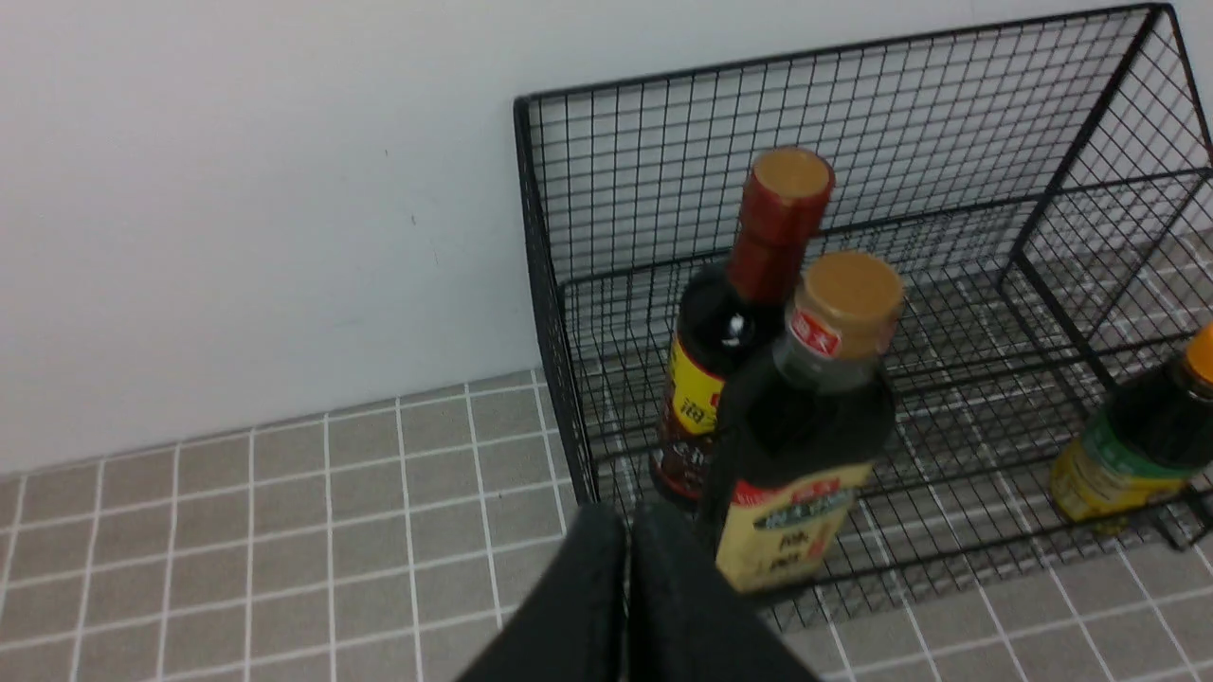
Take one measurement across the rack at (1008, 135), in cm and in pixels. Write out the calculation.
True span ≈ 32.2 cm
Edge pixels: (845, 46), (930, 596)
Span in the image = √((930 − 845)² + (596 − 46)²) = 557 px
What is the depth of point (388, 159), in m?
0.443
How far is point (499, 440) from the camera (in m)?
0.578
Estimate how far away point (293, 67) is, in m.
0.390
